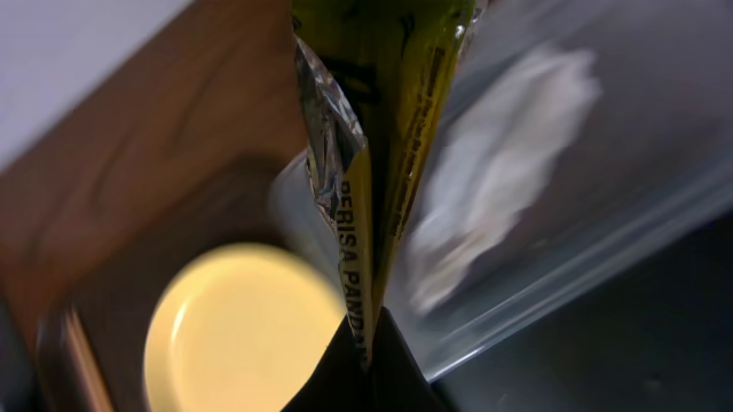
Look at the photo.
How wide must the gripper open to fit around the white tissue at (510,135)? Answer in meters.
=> Looks like 0.073 m.
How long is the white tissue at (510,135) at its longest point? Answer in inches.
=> 7.5 in or so.
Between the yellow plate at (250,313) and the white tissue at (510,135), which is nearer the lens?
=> That would be the white tissue.
